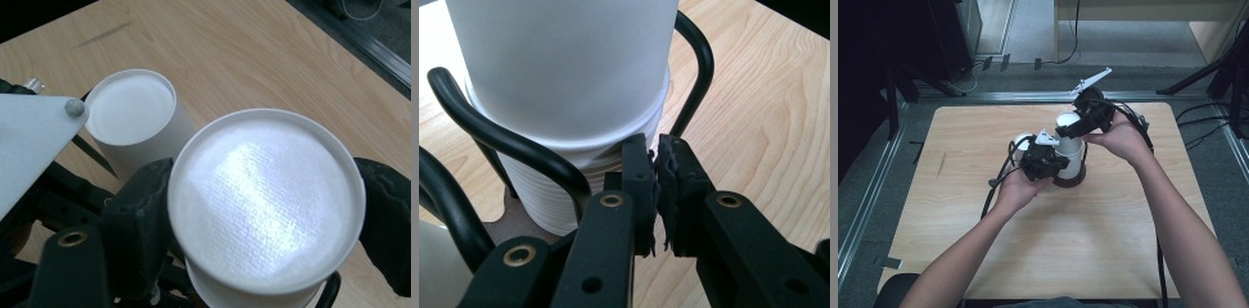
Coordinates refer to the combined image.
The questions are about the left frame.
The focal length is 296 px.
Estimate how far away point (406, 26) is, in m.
1.28
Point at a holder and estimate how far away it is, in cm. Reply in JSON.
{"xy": [131, 113], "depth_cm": 17.1}
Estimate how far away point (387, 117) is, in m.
0.34
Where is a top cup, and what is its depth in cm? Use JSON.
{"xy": [257, 169], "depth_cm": 8.4}
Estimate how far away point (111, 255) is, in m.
0.07
